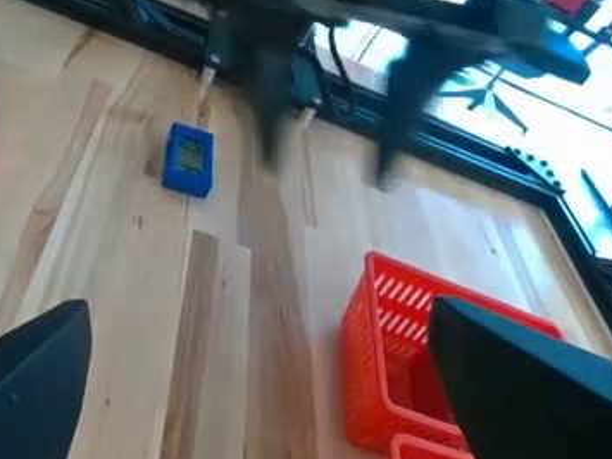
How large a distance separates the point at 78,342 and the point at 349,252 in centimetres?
37.4

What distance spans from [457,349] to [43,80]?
41.7cm

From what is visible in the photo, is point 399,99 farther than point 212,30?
No

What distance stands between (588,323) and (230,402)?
1.302 feet

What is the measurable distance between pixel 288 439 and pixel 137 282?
127 millimetres

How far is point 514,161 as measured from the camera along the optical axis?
717 mm

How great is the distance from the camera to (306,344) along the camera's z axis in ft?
1.206

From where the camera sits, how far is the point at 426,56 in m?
0.281

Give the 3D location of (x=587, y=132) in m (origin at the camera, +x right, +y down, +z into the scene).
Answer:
(1.756, -0.621, 3.831)

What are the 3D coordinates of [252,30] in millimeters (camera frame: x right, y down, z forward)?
(-25, -91, 252)

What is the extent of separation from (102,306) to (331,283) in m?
0.176

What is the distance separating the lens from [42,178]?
1.143ft

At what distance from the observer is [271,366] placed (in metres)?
0.340

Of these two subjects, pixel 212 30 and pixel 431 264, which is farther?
pixel 212 30

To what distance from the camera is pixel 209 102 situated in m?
0.510

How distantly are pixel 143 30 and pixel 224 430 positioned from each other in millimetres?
386

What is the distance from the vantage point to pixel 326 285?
417mm

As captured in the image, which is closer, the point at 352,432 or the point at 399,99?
the point at 399,99

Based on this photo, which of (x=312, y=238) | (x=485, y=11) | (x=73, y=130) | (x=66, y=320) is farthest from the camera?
(x=312, y=238)

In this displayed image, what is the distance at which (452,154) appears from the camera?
2.123ft

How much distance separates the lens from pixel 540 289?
566 millimetres

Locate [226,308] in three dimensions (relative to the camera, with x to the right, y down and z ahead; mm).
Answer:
(-51, 50, 354)

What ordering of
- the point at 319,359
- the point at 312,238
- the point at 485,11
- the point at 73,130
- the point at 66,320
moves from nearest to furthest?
1. the point at 66,320
2. the point at 485,11
3. the point at 319,359
4. the point at 73,130
5. the point at 312,238
